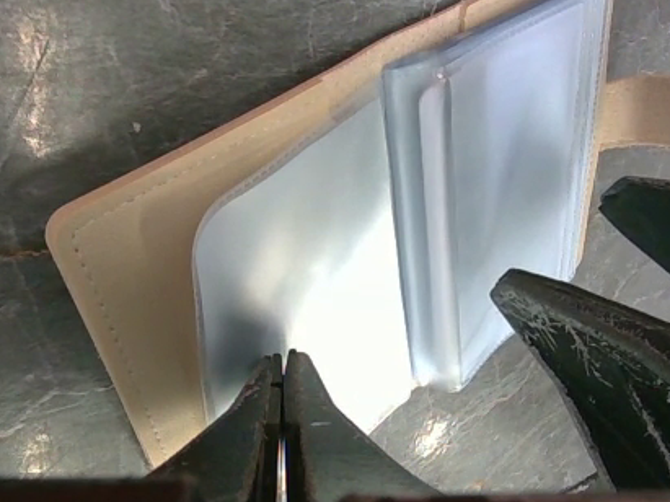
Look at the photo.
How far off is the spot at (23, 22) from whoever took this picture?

Roughly 0.091 m

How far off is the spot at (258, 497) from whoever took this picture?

Roughly 0.072 m

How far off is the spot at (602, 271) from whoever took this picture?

Roughly 0.253 m

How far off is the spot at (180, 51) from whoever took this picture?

Roughly 0.109 m

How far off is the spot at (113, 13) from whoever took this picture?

Roughly 0.100 m

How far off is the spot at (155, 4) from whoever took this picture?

Roughly 0.103 m

